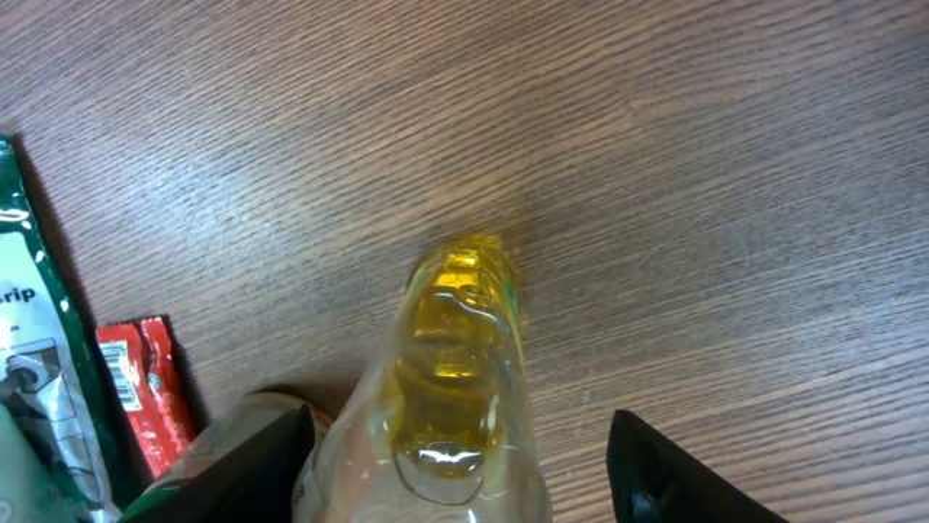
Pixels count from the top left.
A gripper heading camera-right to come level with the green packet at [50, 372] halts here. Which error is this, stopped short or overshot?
overshot

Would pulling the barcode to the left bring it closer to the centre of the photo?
no

